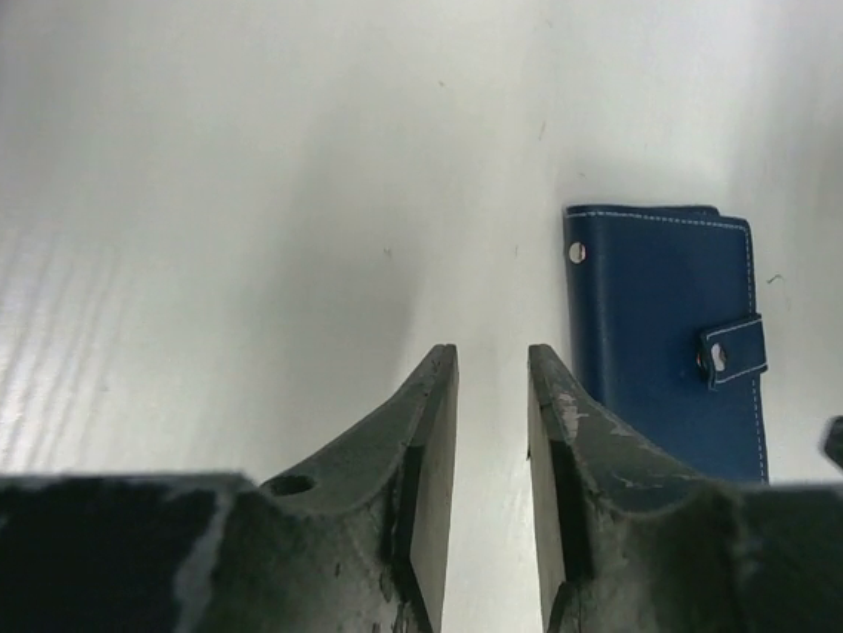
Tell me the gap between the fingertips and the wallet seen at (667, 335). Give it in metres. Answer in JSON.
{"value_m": 0.096}

